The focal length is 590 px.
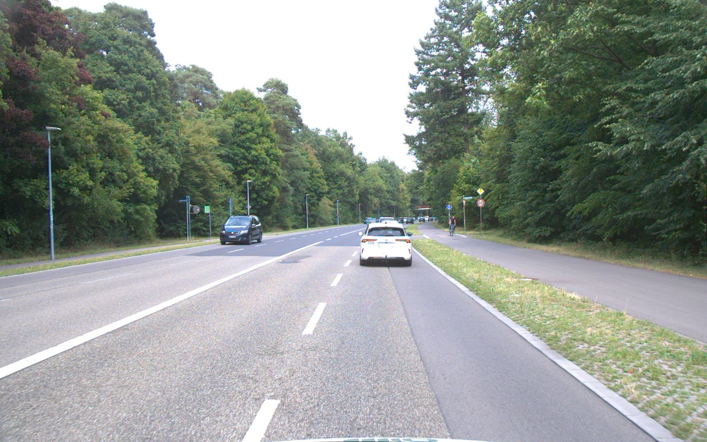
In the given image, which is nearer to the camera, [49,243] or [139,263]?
[139,263]

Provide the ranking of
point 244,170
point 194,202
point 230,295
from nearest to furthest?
point 230,295 → point 194,202 → point 244,170

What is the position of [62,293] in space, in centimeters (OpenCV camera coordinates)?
(-612, 148, 1227)

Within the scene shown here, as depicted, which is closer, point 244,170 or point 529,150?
point 529,150

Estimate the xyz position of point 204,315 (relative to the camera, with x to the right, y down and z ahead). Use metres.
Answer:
(-2.45, 1.48, 9.43)

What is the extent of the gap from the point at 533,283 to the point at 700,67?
6.55 meters

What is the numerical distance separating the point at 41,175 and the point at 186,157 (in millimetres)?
23489

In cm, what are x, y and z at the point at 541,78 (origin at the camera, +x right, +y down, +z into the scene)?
(672, -490, 2197)

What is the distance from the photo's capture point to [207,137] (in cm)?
5580

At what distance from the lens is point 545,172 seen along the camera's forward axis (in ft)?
110

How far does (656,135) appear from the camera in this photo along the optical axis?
17.4 metres

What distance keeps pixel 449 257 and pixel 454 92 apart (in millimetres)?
49963

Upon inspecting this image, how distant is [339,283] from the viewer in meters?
14.4

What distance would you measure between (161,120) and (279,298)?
36642 mm

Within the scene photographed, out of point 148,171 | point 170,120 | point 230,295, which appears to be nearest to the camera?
point 230,295

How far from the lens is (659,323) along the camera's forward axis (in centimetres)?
853

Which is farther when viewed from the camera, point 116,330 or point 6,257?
point 6,257

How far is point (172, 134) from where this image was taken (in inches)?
1704

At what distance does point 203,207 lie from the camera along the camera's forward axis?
186 feet

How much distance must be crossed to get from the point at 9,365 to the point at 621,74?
2332 cm

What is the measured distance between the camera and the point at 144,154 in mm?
39872

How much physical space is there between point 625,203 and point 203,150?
135 feet

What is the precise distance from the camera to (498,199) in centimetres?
4238
